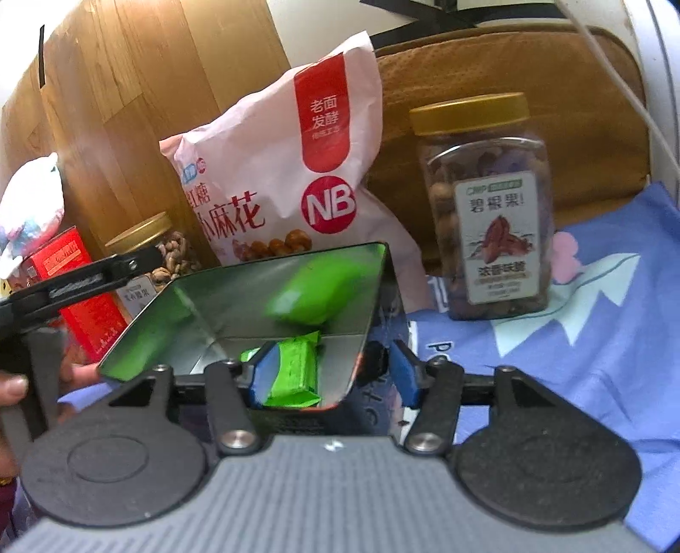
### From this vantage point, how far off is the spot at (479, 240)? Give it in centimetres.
19.8cm

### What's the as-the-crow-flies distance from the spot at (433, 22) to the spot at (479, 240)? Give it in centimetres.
20.4cm

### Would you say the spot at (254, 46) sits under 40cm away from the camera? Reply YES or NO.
YES

